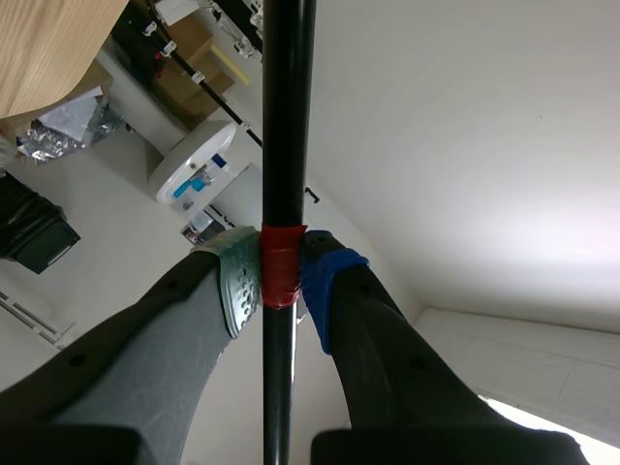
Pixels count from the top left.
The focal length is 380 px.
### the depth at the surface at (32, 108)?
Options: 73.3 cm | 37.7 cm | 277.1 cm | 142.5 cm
37.7 cm

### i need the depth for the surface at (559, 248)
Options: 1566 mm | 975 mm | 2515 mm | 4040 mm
1566 mm

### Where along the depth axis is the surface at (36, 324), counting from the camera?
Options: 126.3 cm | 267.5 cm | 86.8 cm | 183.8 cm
183.8 cm

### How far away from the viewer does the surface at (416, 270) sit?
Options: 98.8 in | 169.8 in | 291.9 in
98.8 in

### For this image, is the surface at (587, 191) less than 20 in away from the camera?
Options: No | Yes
No

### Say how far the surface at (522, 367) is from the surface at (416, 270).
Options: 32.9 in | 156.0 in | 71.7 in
32.9 in

